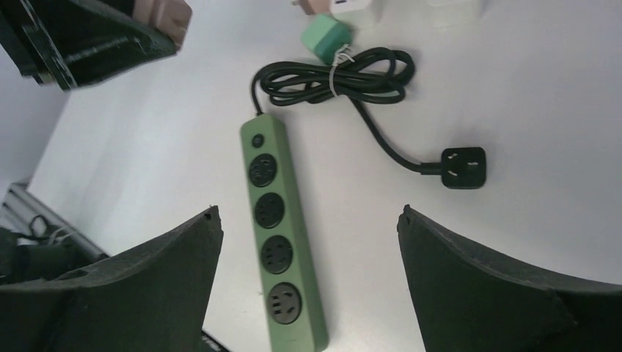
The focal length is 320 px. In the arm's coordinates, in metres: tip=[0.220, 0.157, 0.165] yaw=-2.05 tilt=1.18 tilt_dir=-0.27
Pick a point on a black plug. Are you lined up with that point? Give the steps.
Black plug: pixel (463, 160)
Spot straight below the gripper: (393, 230)
Error right in the picture ≈ 0.065 m
Error up in the picture ≈ 0.053 m
Picture right, in the arm's axes = (cos(yaw), sin(yaw)) = (cos(-2.05), sin(-2.05)) = (-0.461, -0.887)
Picture up, in the arm's axes = (-sin(yaw), cos(yaw)) = (0.887, -0.461)
Move = error right · picture right + error up · picture up = 0.065 · (-0.461, -0.887) + 0.053 · (0.887, -0.461) = (0.017, -0.082) m
Goal = tip + move = (0.220, 0.157) + (0.017, -0.082) = (0.237, 0.075) m
Distance to move = √(0.017² + (-0.082)²) = 0.084 m
Lined up (within 0.02 m)? 0.084 ≥ 0.02, so no
